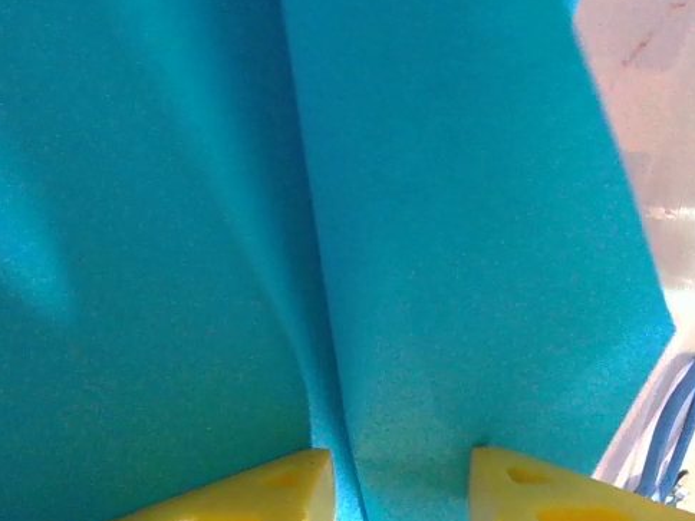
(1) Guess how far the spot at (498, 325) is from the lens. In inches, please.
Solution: 3.3
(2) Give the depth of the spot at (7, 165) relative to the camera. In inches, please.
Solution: 2.0
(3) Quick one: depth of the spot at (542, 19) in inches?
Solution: 2.6
